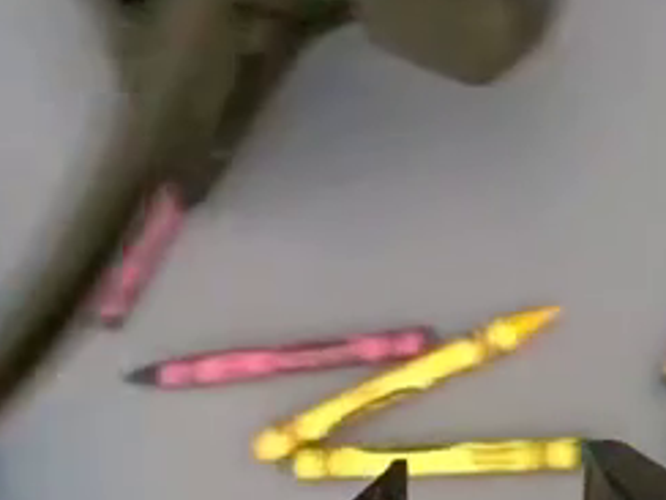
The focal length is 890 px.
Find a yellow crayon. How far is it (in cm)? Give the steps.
Pixel: (459, 353)
Edges: (254, 453), (557, 309)
Size in the image = sqrt((557 - 254)**2 + (453 - 309)**2) = 335 px
True size ~ 9.6 cm
Depth = focal length * true size / size in the image = 890 * 9.6 / 335 = 25.5 cm
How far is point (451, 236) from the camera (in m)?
0.26
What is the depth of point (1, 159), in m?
0.29
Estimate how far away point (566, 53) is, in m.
0.27
